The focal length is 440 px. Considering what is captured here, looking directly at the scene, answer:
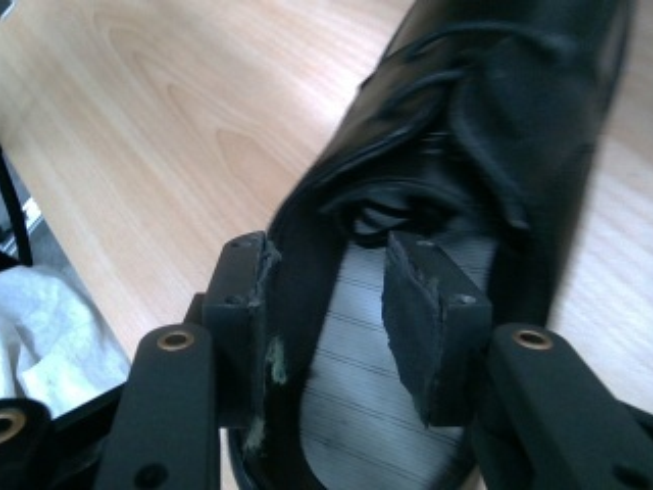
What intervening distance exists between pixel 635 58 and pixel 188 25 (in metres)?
0.26

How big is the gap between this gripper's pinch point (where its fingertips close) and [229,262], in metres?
0.03

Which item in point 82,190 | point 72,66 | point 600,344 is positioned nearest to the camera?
point 600,344

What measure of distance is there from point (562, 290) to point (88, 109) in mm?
313

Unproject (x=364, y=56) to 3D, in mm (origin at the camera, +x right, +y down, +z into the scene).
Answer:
(20, -103, 244)

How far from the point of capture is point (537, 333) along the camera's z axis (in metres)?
0.07

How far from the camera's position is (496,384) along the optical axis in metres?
0.07

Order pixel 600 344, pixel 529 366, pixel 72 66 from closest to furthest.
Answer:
pixel 529 366 → pixel 600 344 → pixel 72 66

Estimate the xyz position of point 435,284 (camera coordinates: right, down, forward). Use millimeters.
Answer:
(20, 7, 83)

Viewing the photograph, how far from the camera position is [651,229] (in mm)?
183

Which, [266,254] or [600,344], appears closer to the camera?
[266,254]

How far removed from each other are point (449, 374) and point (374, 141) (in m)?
0.06

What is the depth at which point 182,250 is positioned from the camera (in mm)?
247

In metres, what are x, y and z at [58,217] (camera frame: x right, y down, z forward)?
(-0.182, -0.019, 0.285)

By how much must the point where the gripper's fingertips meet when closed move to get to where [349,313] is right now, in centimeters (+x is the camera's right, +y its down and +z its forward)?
(1.1, 2.3, 9.6)

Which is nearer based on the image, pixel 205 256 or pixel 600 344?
pixel 600 344

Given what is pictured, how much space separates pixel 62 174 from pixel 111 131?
0.05 meters

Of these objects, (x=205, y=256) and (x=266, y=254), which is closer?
(x=266, y=254)

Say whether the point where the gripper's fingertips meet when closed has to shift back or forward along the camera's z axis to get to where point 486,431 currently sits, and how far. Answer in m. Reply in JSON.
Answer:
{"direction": "back", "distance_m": 0.039}

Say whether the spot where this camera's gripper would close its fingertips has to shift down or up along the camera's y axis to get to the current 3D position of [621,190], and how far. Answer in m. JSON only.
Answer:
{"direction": "up", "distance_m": 0.031}

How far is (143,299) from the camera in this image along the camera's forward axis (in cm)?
24.7

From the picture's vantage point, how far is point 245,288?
0.262ft

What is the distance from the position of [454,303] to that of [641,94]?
17.9cm

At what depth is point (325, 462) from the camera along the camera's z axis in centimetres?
19.5

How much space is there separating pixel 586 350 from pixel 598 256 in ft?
0.12

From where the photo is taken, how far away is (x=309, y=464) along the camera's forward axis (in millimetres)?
196

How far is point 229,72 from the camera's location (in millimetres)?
271
